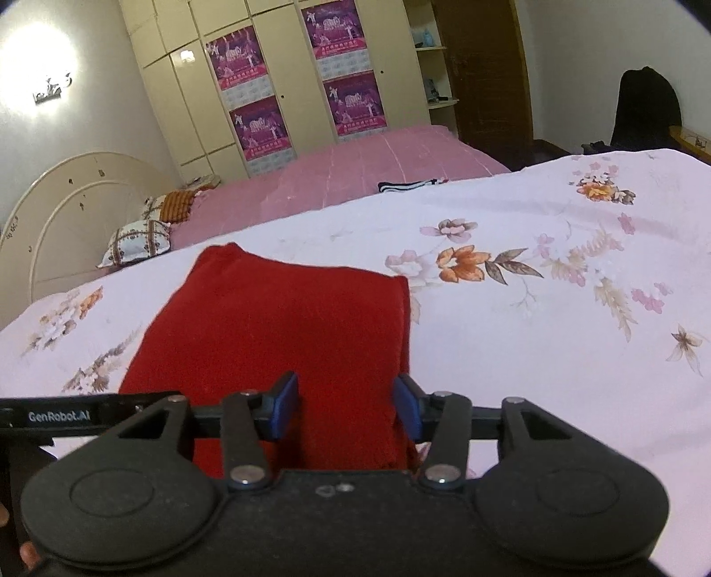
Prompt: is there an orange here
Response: nope

